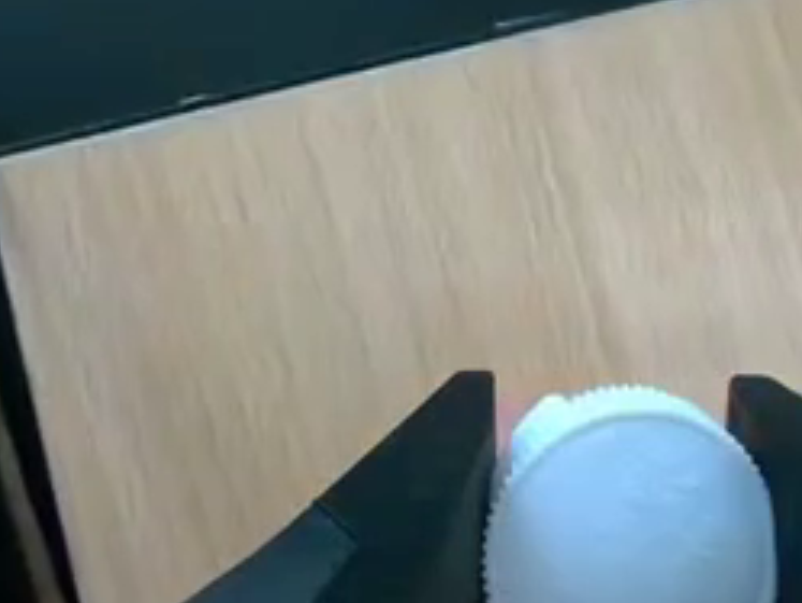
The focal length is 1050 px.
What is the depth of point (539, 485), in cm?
8.7
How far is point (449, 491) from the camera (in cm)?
7.8
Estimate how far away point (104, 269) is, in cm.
16.2
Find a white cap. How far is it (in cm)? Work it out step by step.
Location: (629, 536)
Opposite edges: (484, 551), (774, 551)
Apparent span = 774 − 484 = 290 px
Actual span ≈ 2.4 cm
Distance from the camera = focal length × actual span ÷ apparent span = 1050 × 2.4 ÷ 290 = 8.7 cm
